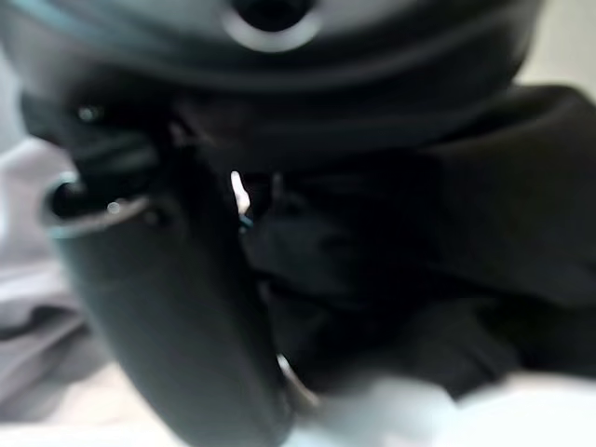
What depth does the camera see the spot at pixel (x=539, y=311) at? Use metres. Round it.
0.09 m.
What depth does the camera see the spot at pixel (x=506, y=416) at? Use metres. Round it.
0.08 m.
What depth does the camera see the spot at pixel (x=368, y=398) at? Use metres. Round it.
0.09 m.
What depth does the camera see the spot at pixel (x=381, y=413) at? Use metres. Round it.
0.08 m.
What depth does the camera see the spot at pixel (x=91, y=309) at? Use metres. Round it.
0.05 m.
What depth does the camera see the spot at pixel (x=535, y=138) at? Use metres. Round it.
0.09 m.
